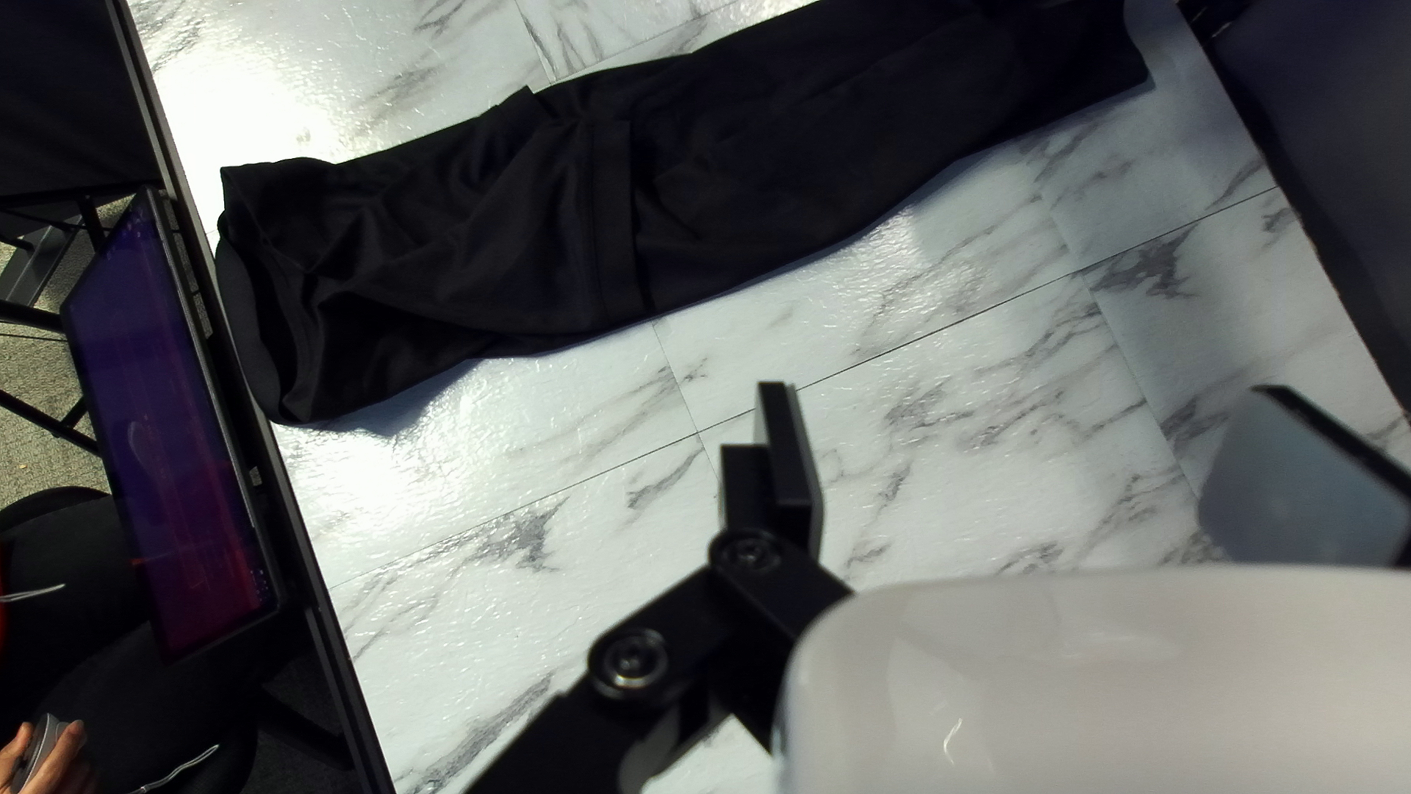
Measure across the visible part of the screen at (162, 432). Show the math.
Actual size: about 35.2 cm
Opposite edges: (107, 245), (222, 637)
Size in pixels = sqrt((222 - 107)^2 + (637 - 245)^2) = 409 px
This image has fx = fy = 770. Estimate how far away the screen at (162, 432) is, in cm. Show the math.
Distance from the camera = focal length * actual size / size in pixels = 770 * 35.2 / 409 = 66.3 cm
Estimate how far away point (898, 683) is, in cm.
7.0
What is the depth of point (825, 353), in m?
0.580
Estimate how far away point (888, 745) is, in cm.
6.6
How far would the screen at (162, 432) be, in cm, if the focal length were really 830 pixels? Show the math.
Distance from the camera = focal length * actual size / size in pixels = 830 * 35.2 / 409 = 71.4 cm
